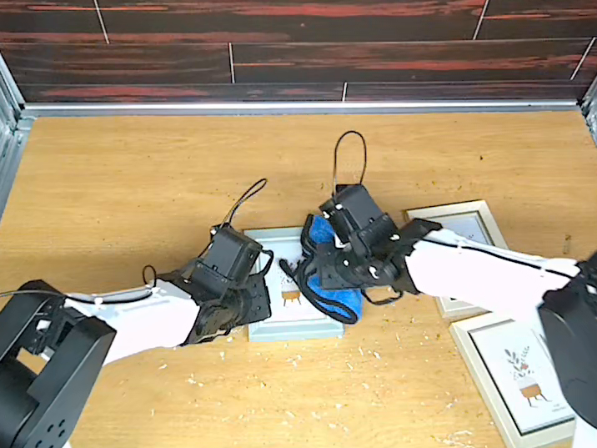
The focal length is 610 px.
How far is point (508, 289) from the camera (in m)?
0.560
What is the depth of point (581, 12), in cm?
108.5
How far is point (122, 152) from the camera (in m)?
1.178
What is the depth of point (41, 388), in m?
0.471
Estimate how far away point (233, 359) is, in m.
0.908
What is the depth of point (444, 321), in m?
0.936
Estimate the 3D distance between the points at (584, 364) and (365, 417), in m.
0.431
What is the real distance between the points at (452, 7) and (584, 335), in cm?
72.5
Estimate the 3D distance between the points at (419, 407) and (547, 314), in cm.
42.5
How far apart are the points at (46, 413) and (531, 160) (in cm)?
97.0
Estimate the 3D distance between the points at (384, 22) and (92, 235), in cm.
63.5
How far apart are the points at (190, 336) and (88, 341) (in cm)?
21.4
